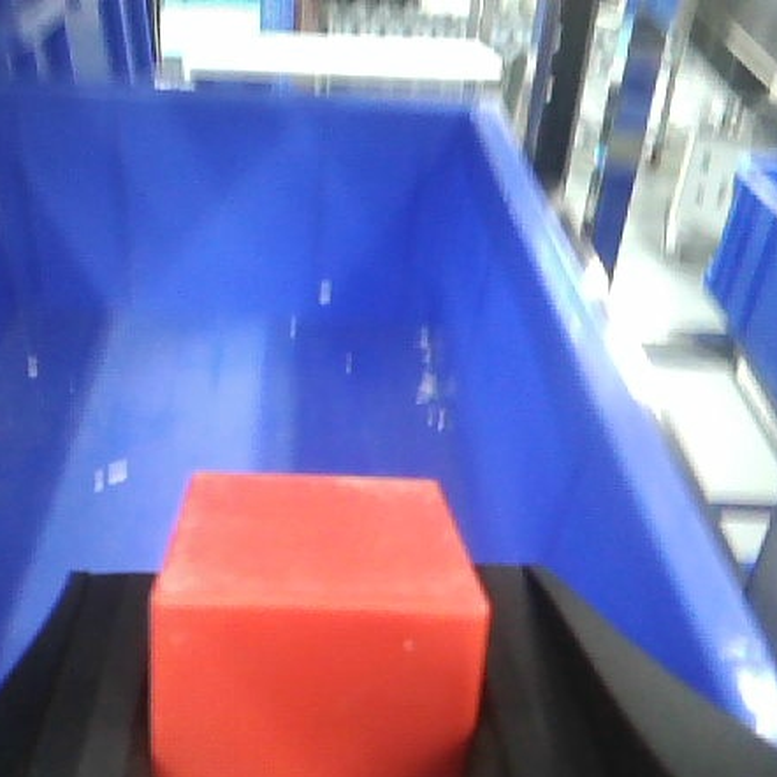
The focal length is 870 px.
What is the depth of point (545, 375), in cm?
38.1
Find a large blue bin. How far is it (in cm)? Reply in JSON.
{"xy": [71, 299], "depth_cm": 65.6}
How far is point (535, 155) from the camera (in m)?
0.91
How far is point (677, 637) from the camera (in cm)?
25.0
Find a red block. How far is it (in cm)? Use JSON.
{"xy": [322, 614], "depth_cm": 8.8}
